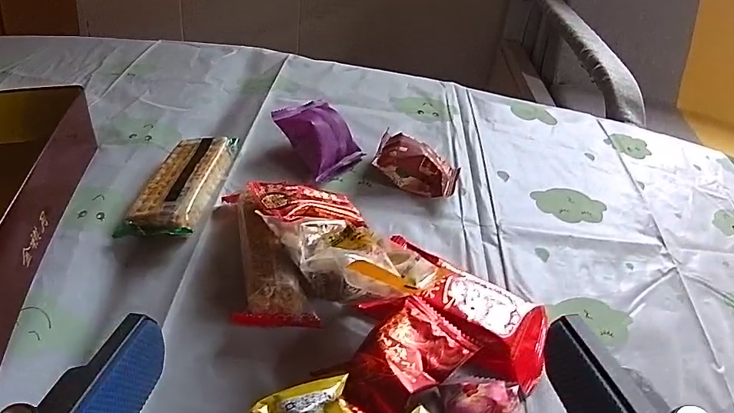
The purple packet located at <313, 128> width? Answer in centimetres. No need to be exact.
Looks like 4 cm.
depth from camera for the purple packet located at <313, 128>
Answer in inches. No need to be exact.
Approximately 14 in.
